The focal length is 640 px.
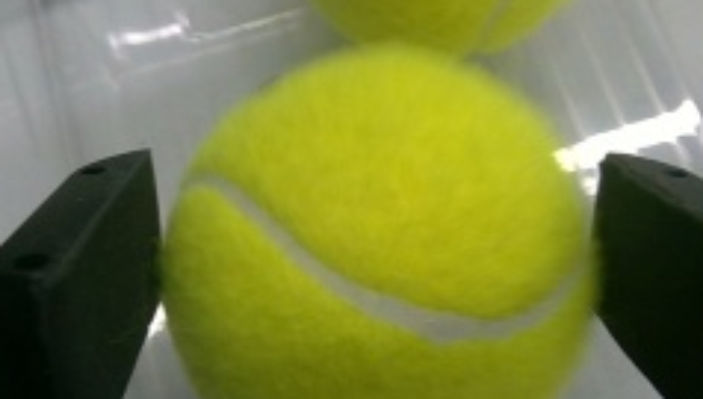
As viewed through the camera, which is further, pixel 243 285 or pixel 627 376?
pixel 627 376

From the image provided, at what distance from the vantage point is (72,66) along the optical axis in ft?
0.547

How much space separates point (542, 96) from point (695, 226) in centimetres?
8.2

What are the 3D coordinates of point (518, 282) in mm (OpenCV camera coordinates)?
(22, 11, 86)

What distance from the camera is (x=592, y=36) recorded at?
0.167 m

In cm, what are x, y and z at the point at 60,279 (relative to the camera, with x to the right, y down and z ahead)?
(-3.4, 0.9, 7.3)

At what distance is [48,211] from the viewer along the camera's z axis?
86 millimetres

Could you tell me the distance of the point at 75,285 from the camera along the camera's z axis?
0.076 metres

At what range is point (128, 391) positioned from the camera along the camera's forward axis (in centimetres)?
13.9

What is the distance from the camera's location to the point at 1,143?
16.0cm

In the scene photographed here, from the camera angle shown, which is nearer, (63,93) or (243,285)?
(243,285)

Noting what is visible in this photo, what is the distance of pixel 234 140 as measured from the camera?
0.094 meters

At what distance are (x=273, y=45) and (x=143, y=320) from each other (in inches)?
3.58

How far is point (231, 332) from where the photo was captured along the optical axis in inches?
3.43

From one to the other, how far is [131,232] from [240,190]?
1.9cm

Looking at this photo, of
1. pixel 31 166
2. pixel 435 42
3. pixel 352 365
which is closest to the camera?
pixel 352 365

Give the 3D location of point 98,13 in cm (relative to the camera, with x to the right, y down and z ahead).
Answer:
(-6.7, -4.9, 17.1)

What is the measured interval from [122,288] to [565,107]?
11.7 cm

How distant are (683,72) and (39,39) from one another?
0.165 m

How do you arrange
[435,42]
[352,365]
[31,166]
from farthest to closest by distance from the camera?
[31,166]
[435,42]
[352,365]

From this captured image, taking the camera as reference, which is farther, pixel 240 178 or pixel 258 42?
pixel 258 42

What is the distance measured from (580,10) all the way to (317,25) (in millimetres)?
67

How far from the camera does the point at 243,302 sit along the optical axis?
8.7cm
